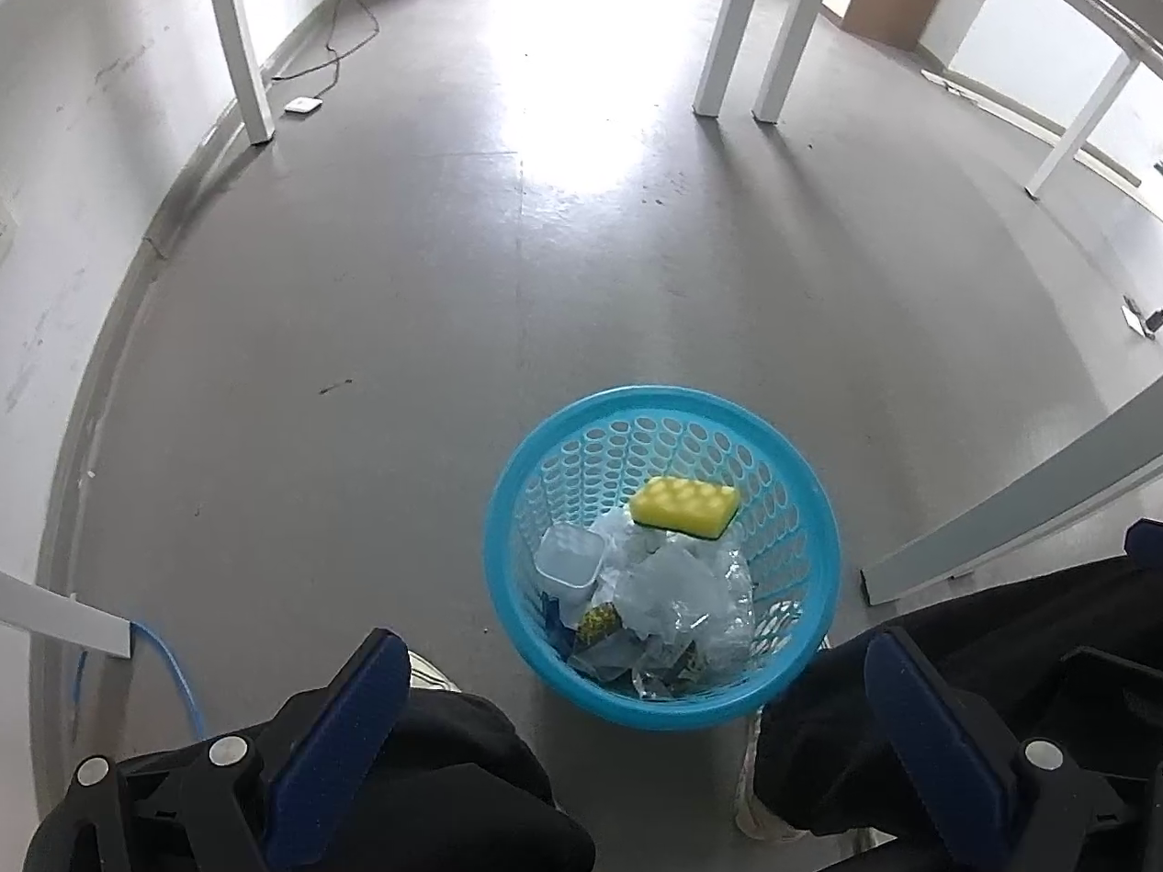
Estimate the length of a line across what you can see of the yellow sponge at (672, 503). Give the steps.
Real span: about 9.6 cm
Edge pixels: (632, 495), (735, 516)
Span in pixels = sqrt((735 - 632)^2 + (516 - 495)^2) = 105 px
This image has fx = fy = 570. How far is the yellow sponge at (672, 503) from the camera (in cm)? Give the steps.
Distance = focal length * real span / span in pixels = 570 * 9.6 / 105 = 52.1 cm
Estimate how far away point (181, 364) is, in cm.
63.4
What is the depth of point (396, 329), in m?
0.714
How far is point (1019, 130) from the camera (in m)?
1.576
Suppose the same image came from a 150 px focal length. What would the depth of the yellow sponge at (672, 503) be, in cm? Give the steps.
Distance = focal length * real span / span in pixels = 150 * 9.6 / 105 = 13.7 cm
